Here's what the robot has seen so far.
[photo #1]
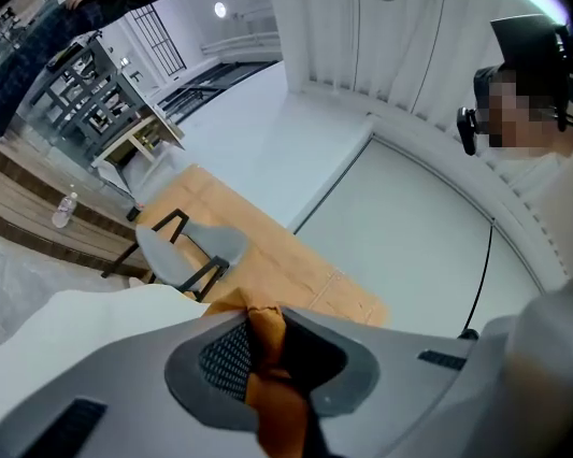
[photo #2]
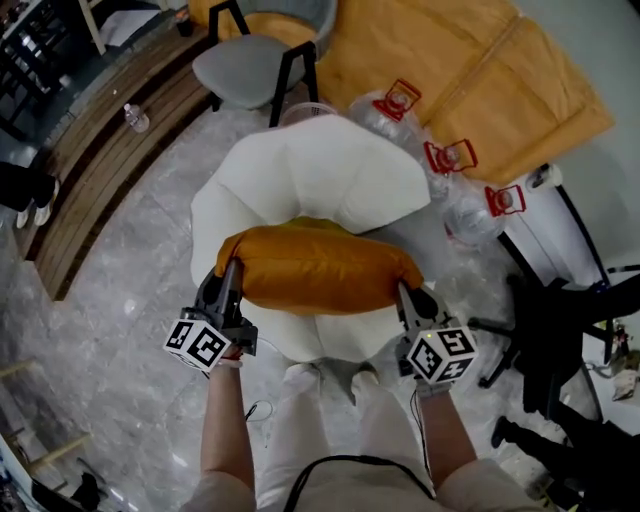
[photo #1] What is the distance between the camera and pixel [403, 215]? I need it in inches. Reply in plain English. The distance between the lens and pixel [403, 215] is 50.0 inches.
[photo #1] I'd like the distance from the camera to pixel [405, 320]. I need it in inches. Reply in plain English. Pixel [405, 320] has a depth from the camera of 38.3 inches.
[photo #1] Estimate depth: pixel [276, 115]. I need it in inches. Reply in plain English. In camera coordinates, pixel [276, 115] has a depth of 64.9 inches.
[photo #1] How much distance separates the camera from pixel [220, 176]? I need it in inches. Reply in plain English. By my estimate, pixel [220, 176] is 53.2 inches from the camera.
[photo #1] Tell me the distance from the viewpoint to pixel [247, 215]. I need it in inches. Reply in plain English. Looking through the camera, pixel [247, 215] is about 43.9 inches away.
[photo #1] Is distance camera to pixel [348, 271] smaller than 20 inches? No
